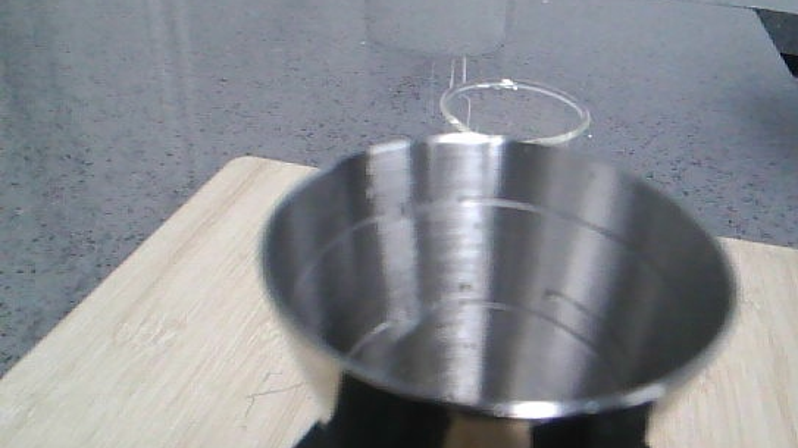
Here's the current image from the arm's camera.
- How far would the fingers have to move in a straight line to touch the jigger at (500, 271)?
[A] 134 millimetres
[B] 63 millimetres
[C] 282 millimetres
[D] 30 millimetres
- D
